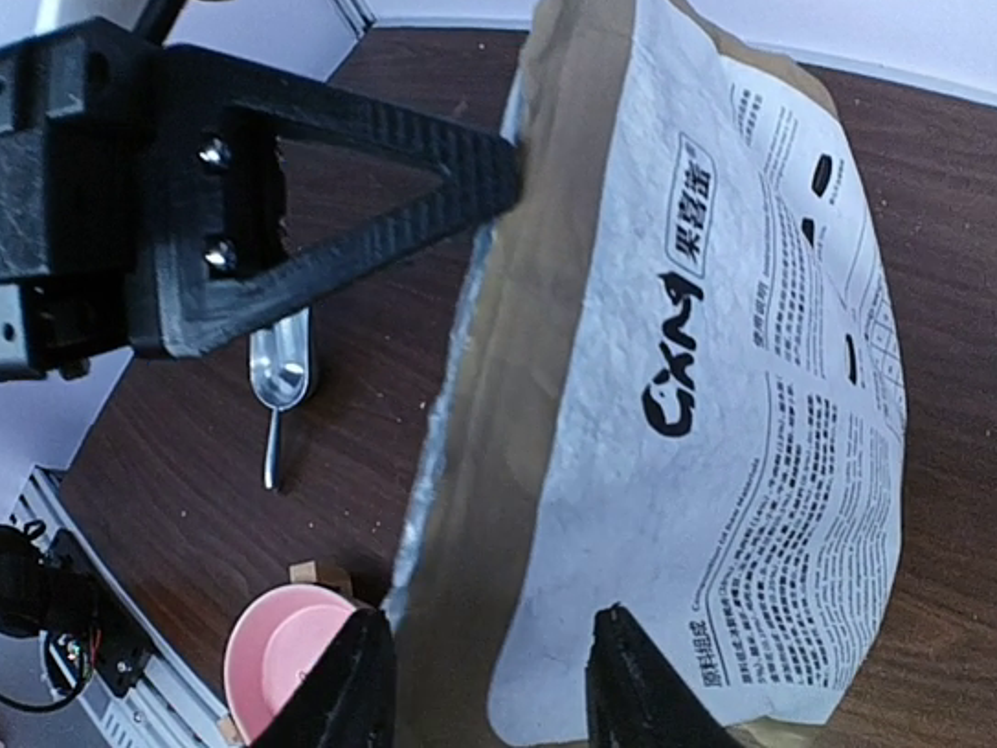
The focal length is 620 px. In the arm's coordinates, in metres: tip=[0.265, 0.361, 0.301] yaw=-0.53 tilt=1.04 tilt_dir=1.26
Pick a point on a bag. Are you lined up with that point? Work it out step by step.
Bag: pixel (709, 364)
Spot straight below the gripper: (522, 640)
Offset right in the image ~ 0.042 m
Offset up in the image ~ 0.062 m
Image right, in the arm's axes = (cos(yaw), sin(yaw)) = (cos(-0.53), sin(-0.53)) = (0.863, -0.506)
Image up, in the arm's axes = (-sin(yaw), cos(yaw)) = (0.506, 0.863)
Move = offset right * image right + offset up * image up = 0.042 * (0.863, -0.506) + 0.062 * (0.506, 0.863) = (0.068, 0.032) m
New position = tip + move = (0.265, 0.361) + (0.068, 0.032) = (0.333, 0.393) m
Distance to move = sqrt(0.068**2 + 0.032**2) = 0.075 m
Lined up (within 0.02 m)? 0.075 >= 0.02, so no
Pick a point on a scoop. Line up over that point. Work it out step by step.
Scoop: pixel (283, 383)
Spot straight below the gripper: (522, 640)
Offset right in the image ~ -0.268 m
Offset up in the image ~ 0.209 m
Image right, in the arm's axes = (cos(yaw), sin(yaw)) = (cos(-0.53), sin(-0.53)) = (0.863, -0.506)
Image up, in the arm's axes = (-sin(yaw), cos(yaw)) = (0.506, 0.863)
Move = offset right * image right + offset up * image up = -0.268 * (0.863, -0.506) + 0.209 * (0.506, 0.863) = (-0.126, 0.316) m
New position = tip + move = (0.265, 0.361) + (-0.126, 0.316) = (0.139, 0.677) m
Distance to move = sqrt((-0.126)**2 + 0.316**2) = 0.340 m
Already lined up (within 0.02 m)? 0.340 >= 0.02, so no
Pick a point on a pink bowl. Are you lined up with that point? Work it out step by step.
Pink bowl: pixel (289, 658)
Spot straight below the gripper: (522, 640)
Offset right in the image ~ -0.248 m
Offset up in the image ~ -0.004 m
Image right, in the arm's axes = (cos(yaw), sin(yaw)) = (cos(-0.53), sin(-0.53)) = (0.863, -0.506)
Image up, in the arm's axes = (-sin(yaw), cos(yaw)) = (0.506, 0.863)
Move = offset right * image right + offset up * image up = -0.248 * (0.863, -0.506) + (-0.004) * (0.506, 0.863) = (-0.216, 0.122) m
New position = tip + move = (0.265, 0.361) + (-0.216, 0.122) = (0.049, 0.483) m
Distance to move = sqrt((-0.216)**2 + 0.122**2) = 0.248 m
Lined up (within 0.02 m)? 0.248 >= 0.02, so no
